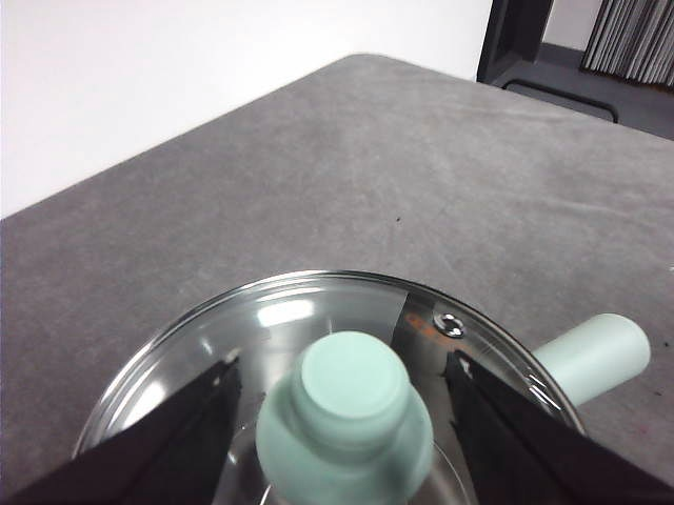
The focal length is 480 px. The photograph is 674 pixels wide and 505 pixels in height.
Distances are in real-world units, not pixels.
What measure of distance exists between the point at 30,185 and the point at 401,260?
1.156 feet

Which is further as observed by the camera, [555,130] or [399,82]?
[399,82]

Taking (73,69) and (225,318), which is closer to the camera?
(225,318)

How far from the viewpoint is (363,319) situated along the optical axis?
208 mm

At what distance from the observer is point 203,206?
1.526 ft

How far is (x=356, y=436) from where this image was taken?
0.12m

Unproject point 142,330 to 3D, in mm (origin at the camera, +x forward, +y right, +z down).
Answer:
(353, -149, 57)

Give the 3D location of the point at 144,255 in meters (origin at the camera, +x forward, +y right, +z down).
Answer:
(0.412, -0.172, 0.002)

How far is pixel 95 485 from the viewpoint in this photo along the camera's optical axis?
7.1 centimetres

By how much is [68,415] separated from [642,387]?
389 mm

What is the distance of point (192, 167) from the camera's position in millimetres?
514

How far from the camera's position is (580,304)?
398mm

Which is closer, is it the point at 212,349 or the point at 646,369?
the point at 212,349

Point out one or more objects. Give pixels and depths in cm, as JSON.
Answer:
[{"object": "green knob", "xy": [348, 404], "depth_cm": 11.6}]

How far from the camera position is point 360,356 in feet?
0.42

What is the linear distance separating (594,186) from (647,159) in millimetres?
111

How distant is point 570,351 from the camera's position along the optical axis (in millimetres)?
214

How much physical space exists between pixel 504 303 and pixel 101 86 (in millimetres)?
425
